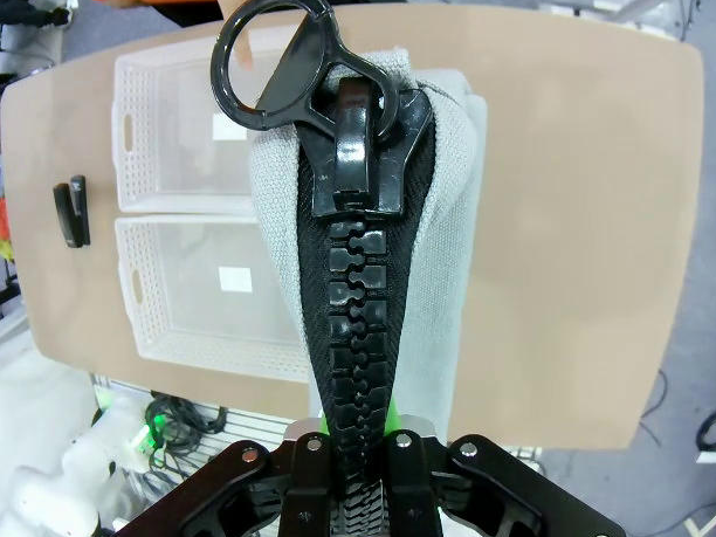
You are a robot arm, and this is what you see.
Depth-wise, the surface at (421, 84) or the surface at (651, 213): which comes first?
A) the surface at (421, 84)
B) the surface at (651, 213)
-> A
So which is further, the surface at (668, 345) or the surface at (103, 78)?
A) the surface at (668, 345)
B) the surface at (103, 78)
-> A
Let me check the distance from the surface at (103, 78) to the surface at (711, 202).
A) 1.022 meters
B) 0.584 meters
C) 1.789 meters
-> C
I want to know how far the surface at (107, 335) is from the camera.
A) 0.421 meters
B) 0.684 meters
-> B
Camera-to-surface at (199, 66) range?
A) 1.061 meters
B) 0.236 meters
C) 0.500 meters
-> C
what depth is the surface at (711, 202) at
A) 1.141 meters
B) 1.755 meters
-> A
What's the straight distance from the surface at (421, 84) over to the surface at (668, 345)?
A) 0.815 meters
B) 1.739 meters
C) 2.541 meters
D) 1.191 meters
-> B
